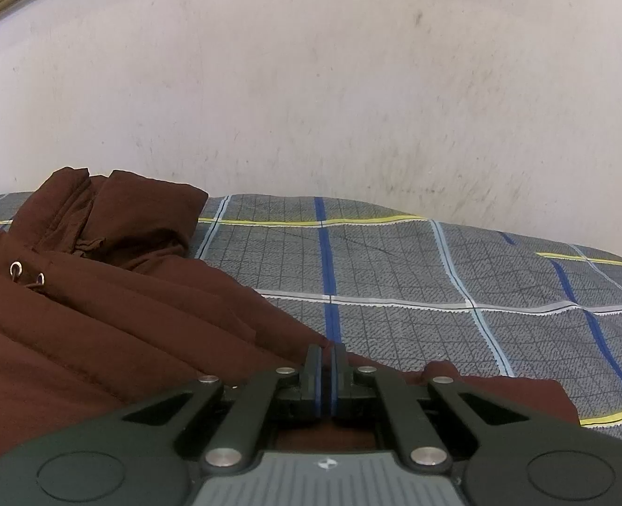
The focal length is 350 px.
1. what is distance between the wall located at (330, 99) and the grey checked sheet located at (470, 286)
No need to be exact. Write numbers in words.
Two hundred eighteen millimetres
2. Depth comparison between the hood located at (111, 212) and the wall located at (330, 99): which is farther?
The wall
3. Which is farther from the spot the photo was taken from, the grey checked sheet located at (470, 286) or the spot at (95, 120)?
The spot at (95, 120)
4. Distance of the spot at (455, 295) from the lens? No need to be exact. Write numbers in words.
Two hundred eight millimetres
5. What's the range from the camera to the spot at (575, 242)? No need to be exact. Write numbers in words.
Three hundred sixty-five millimetres
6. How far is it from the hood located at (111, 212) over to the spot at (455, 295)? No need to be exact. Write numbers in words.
Two hundred twenty-one millimetres
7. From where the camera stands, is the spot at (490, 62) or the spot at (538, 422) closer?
The spot at (538, 422)
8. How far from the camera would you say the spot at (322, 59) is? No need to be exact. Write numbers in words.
Three hundred one millimetres
